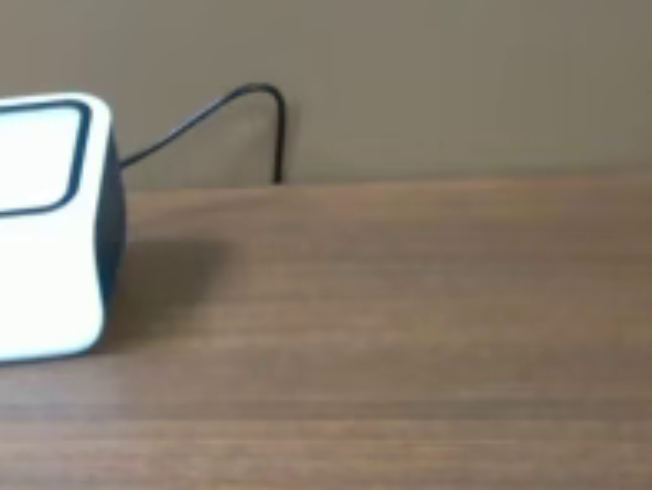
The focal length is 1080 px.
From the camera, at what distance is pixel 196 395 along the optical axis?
461 mm

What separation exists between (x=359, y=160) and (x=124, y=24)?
155 millimetres

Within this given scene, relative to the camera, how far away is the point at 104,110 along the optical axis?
0.540 meters

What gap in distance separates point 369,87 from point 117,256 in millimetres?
174

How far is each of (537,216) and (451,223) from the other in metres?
0.046

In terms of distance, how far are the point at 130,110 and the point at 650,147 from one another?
0.995 ft

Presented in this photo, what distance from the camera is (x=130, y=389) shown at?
0.473 metres

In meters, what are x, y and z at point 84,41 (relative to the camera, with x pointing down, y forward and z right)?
(-0.118, 0.624, -0.137)

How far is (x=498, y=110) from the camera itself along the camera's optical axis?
606mm

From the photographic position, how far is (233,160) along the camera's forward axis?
25.40 inches

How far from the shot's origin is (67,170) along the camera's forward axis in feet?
1.676

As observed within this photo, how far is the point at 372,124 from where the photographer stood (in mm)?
620

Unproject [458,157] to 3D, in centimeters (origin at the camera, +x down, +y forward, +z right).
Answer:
(-5.2, 62.3, 7.8)

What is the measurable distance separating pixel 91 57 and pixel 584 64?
282mm

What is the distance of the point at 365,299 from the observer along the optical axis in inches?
20.26

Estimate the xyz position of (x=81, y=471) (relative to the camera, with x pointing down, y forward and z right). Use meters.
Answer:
(0.087, 0.425, -0.093)

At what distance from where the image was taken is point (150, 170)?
655 mm
